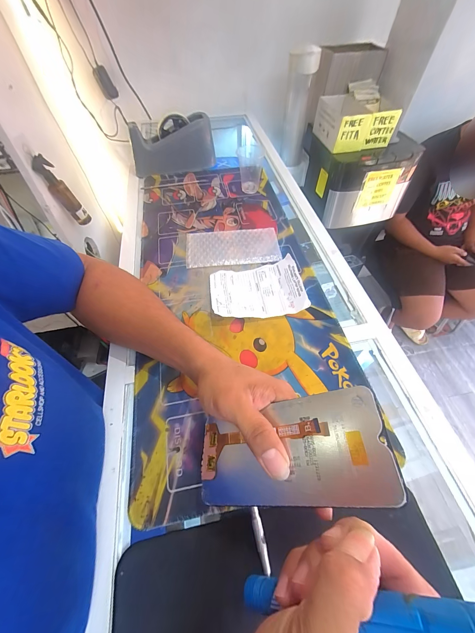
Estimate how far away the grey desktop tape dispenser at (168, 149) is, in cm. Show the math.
Opposite edges: (132, 152), (212, 138)
Actual span ≈ 19.8 cm
Apparent span = sqrt((212 - 132)^2 + (152 - 138)^2) = 81 px
Focal length ≈ 250 px
Distance from the camera = focal length * actual span / apparent span = 250 * 19.8 / 81 = 61.1 cm
